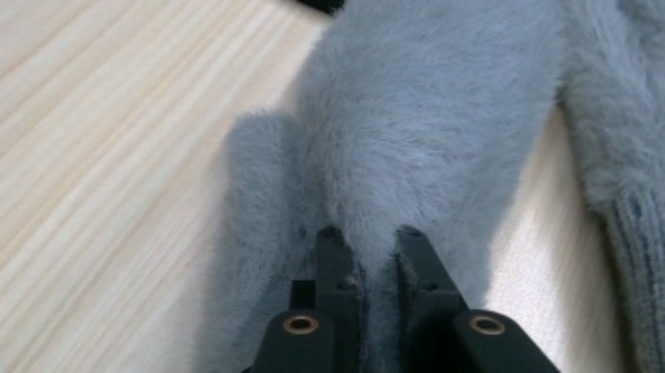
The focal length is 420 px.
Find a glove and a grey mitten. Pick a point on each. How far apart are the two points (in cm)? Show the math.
Glove: pixel (397, 147), depth ≈ 11.9 cm
Grey mitten: pixel (650, 95), depth ≈ 13.5 cm
Offset across the image ≈ 8.8 cm
Depth offset = 13.5 − 11.9 = 1.6 cm
Distance = √(offset across the image² + depth offset²) = √(8.8² + 1.6²) = 8.9 cm
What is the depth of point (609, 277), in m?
0.140
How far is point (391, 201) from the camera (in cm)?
11.1
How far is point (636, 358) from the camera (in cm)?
13.1
